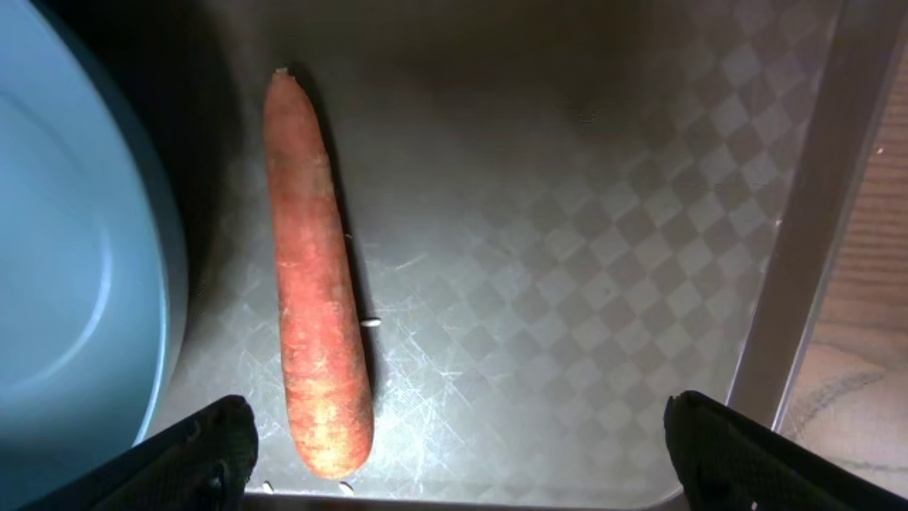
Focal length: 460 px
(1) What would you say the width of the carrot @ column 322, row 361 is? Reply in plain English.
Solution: About 22 millimetres.
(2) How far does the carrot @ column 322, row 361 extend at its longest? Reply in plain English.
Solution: Somewhere around 132 millimetres.
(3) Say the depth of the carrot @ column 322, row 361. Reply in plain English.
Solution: The carrot @ column 322, row 361 sits about 147 millimetres away.
